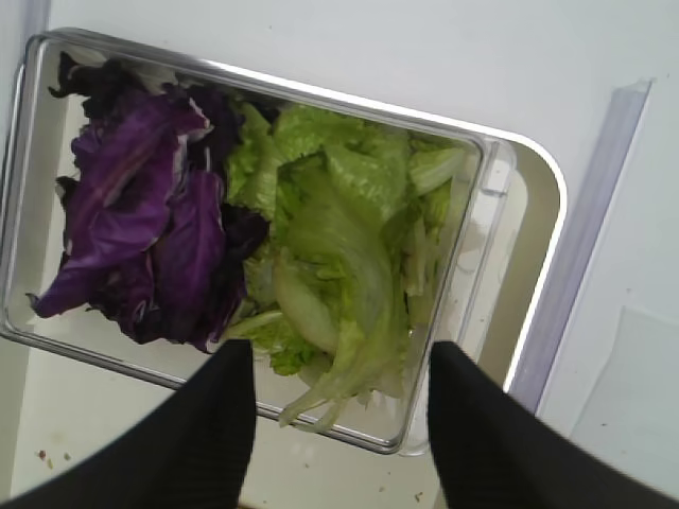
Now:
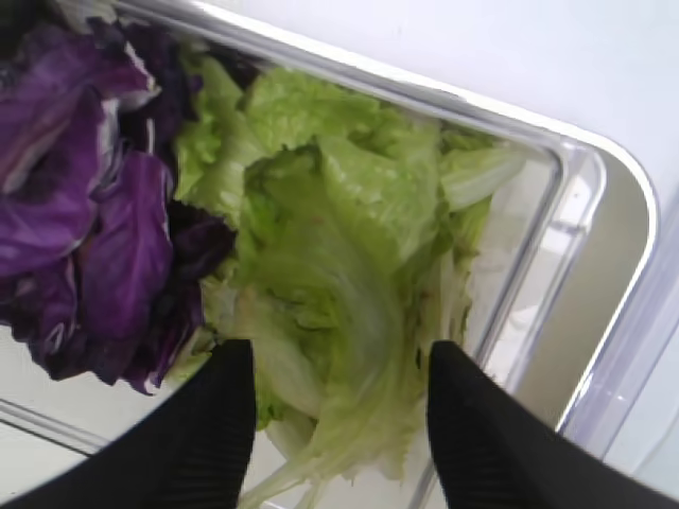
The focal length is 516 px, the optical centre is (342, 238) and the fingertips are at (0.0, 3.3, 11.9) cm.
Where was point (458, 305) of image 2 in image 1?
[430, 258]
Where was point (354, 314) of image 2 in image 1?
[357, 273]
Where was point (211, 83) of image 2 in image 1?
[249, 119]
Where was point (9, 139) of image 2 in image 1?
[109, 167]
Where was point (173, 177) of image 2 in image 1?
[224, 186]
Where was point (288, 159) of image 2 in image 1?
[304, 160]
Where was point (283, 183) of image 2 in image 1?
[303, 176]
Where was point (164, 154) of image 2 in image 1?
[218, 170]
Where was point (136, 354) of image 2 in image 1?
[198, 321]
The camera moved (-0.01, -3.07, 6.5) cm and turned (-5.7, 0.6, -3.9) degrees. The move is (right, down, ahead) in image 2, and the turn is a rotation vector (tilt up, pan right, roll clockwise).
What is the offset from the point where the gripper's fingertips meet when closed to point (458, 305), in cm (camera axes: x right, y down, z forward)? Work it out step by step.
In image 1: (430, 258)
Lens distortion: small
With the camera's turn undone = (430, 258) rotated by (5.7, -0.6, 3.9) degrees = (425, 212)
Disparity in y = 212 - 305 = -93 px
Pixels from centre = 212 - 238 = -26 px
Depth = (focal length * move down - pixels from centre * move ahead) / disparity = (516 * (-3.07) - (-26) * 6.5) / (-93) = (-1584.12 - (-169)) / (-93) = -1415.12 / (-93) = 15.2 cm
Right of the camera = (x - centre x) * depth / focal length = (458 - 342) * 15.2 / 516 = 3.4 cm
Down from the camera = (y - centre y) * depth / focal length = (305 - 238) * 15.2 / 516 = 2.0 cm
Offset = (right, down, depth) - fingertips = (3.4, 2.0, 15.2) - (0.0, 3.3, 11.9) = (3.4, -1.3, 3.3) cm
Would the fingertips close on that exact spot? no
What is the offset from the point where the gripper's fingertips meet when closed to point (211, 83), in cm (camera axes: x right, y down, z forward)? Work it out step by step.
In image 1: (249, 119)
Lens distortion: small
With the camera's turn undone = (249, 119) rotated by (5.7, -0.6, 3.9) degrees = (251, 57)
Disparity in x = 251 - 211 = 40 px
Pixels from centre = 251 - 342 = -91 px
Depth = (focal length * move right - pixels from centre * move ahead) / disparity = (516 * (-0.01) - (-91) * 6.5) / 40 = (-5.16 - (-591.5)) / 40 = 586.34 / 40 = 14.7 cm
Right of the camera = (x - centre x) * depth / focal length = (211 - 342) * 14.7 / 516 = -3.7 cm
Down from the camera = (y - centre y) * depth / focal length = (83 - 238) * 14.7 / 516 = -4.4 cm
Offset = (right, down, depth) - fingertips = (-3.7, -4.4, 14.7) - (0.0, 3.3, 11.9) = (-3.7, -7.7, 2.8) cm
Would the fingertips close on that exact spot? no
